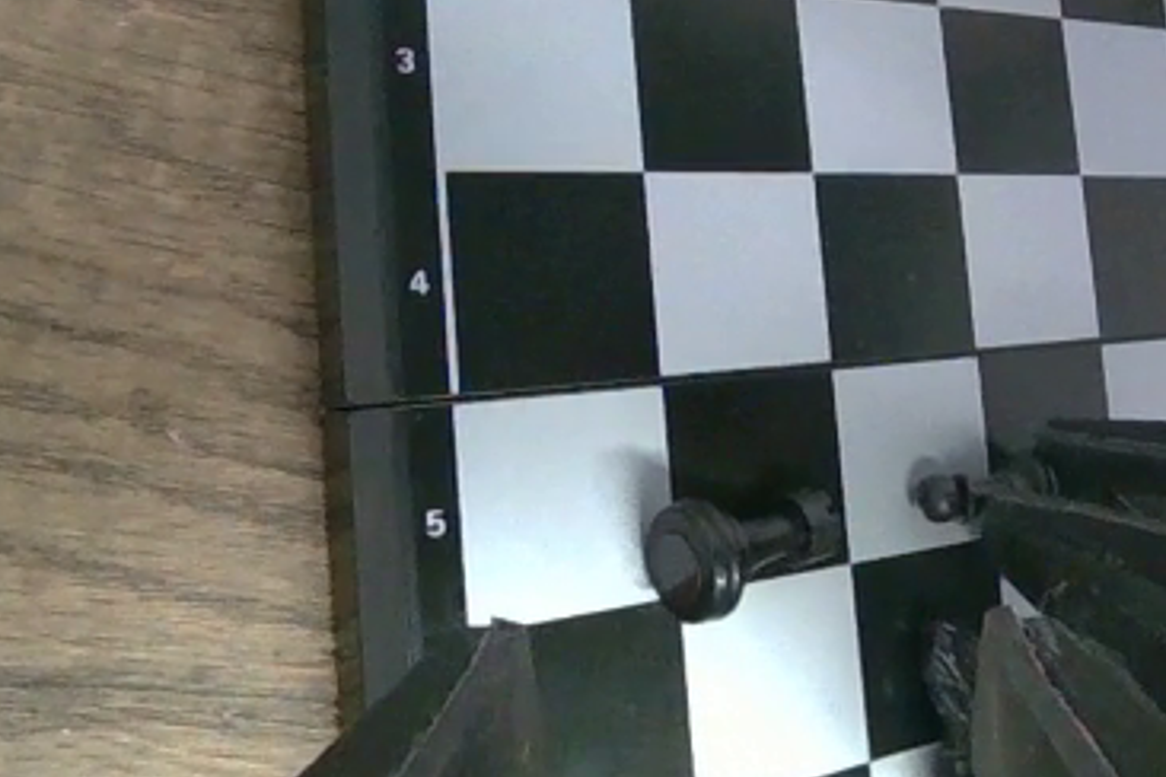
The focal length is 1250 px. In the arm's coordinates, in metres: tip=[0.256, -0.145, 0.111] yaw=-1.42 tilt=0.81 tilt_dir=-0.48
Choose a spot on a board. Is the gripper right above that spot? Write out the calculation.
Board: at (772, 262)
Spot straight below the gripper: (422, 603)
Error right in the picture ≈ 0.055 m
Error up in the picture ≈ 0.051 m
Picture right, in the arm's axes = (cos(yaw), sin(yaw)) = (cos(-1.42), sin(-1.42)) = (0.150, -0.989)
Picture up, in the arm's axes = (-sin(yaw), cos(yaw)) = (0.989, 0.150)
Move = error right · picture right + error up · picture up = 0.055 · (0.150, -0.989) + 0.051 · (0.989, 0.150) = (0.059, -0.047) m
Target = tip + move = (0.256, -0.145) + (0.059, -0.047) = (0.315, -0.192) m
Distance to move = √(0.059² + (-0.047)²) = 0.075 m
Lined up (within 0.02 m)? 0.075 ≥ 0.02, so no
